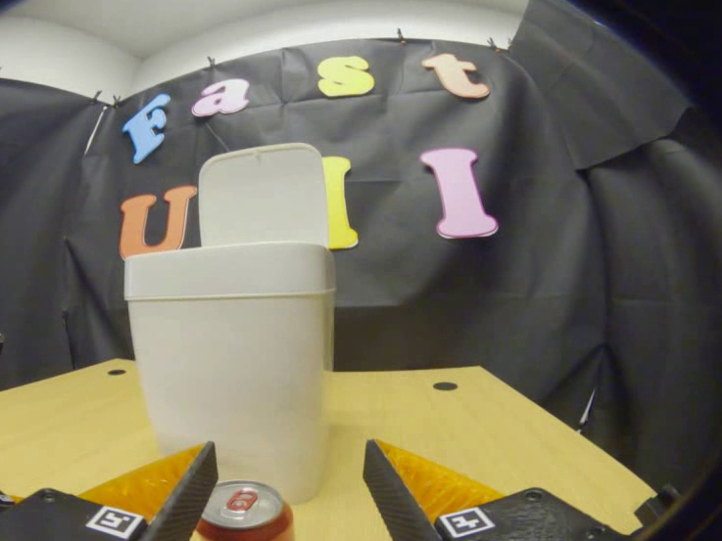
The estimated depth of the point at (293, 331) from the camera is 9.2in.
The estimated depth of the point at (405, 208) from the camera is 31.5in.
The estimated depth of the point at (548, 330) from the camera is 29.2in.
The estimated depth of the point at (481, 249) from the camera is 30.3in.
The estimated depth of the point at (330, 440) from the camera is 15.3in.
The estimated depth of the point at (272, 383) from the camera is 9.0in.
